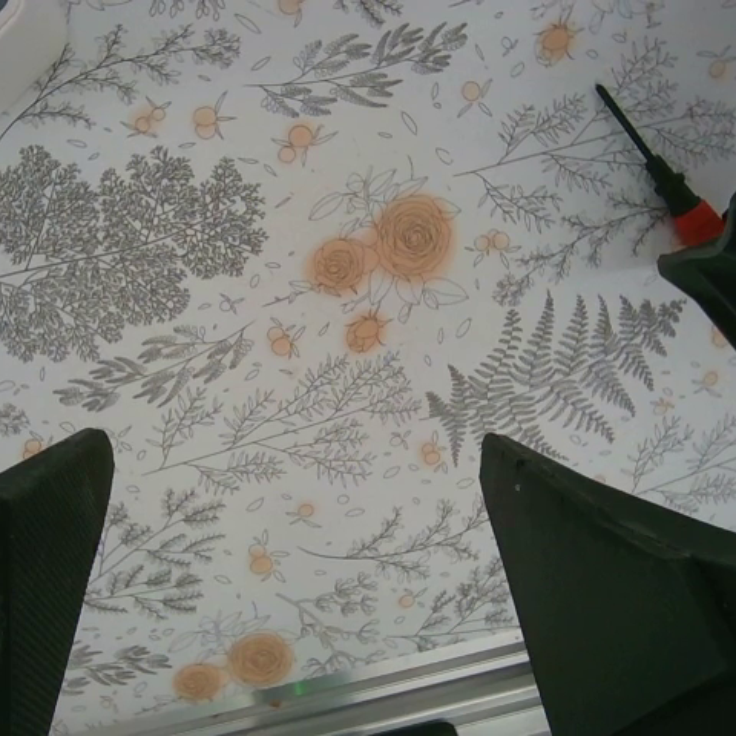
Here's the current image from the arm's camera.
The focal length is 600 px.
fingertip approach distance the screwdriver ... 18 centimeters
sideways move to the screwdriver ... 21 centimeters to the right
